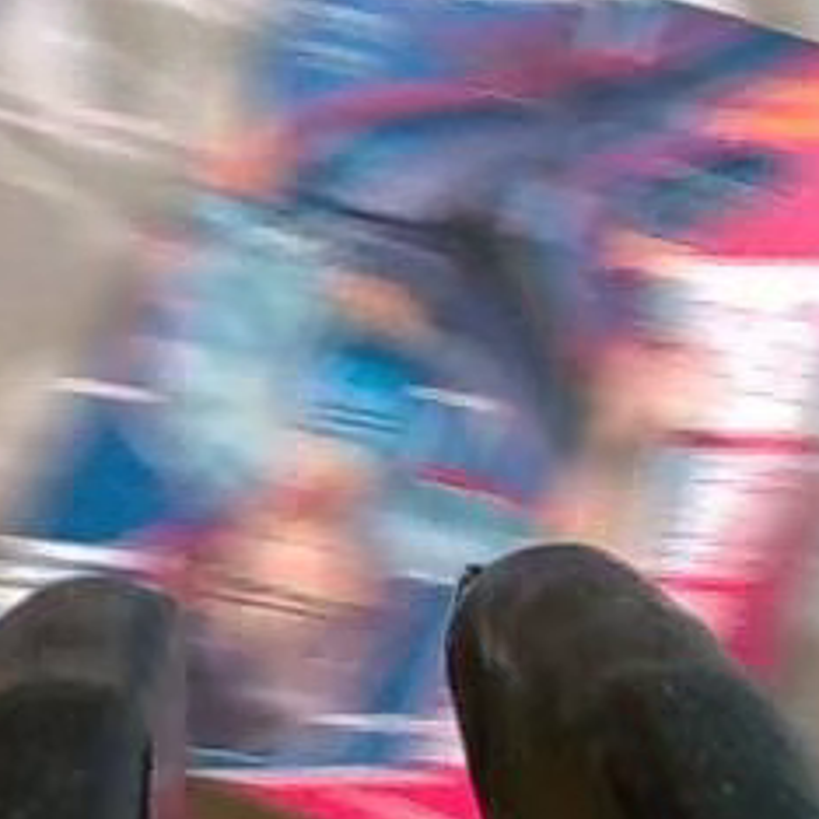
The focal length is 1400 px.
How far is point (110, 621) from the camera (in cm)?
8.6
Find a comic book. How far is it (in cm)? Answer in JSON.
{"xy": [526, 264], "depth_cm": 30.3}
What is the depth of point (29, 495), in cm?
29.2
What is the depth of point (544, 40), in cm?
32.2
